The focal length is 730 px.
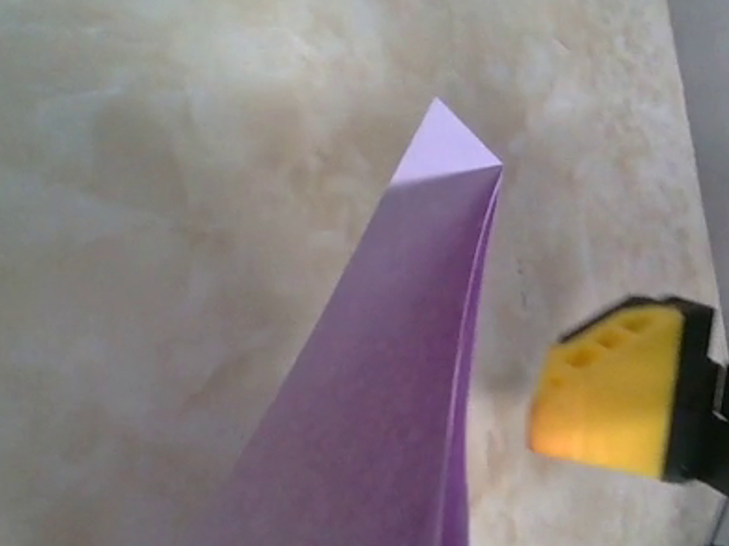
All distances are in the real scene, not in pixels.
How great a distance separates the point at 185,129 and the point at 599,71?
0.29 metres

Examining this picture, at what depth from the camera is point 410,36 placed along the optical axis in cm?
25.6

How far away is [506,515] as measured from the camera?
0.860 ft

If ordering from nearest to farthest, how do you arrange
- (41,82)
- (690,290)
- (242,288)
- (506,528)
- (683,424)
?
(41,82) → (242,288) → (683,424) → (506,528) → (690,290)

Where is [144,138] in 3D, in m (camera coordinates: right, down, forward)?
(-0.047, -0.029, 0.167)

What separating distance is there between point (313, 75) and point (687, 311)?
0.13 meters

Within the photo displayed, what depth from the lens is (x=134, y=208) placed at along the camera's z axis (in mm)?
163

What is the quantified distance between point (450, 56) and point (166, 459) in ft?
0.60

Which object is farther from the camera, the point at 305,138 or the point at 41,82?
the point at 305,138

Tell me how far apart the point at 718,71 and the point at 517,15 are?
0.35m

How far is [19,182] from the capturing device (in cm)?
14.5

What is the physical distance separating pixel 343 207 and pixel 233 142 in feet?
0.14

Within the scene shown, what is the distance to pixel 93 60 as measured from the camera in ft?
0.53

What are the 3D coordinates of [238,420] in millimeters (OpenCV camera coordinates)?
(-29, 35, 175)

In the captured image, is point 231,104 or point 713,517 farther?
point 713,517

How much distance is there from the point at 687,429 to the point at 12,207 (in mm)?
202

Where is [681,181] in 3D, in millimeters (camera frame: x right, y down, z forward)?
(224, -65, 504)

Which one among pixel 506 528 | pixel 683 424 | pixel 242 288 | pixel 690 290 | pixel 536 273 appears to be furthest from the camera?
pixel 690 290

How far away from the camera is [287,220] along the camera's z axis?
0.648 ft

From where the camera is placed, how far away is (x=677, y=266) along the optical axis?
1.550 feet

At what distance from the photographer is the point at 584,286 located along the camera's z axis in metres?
0.35

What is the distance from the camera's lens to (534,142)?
32.3 centimetres

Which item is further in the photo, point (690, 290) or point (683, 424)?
point (690, 290)
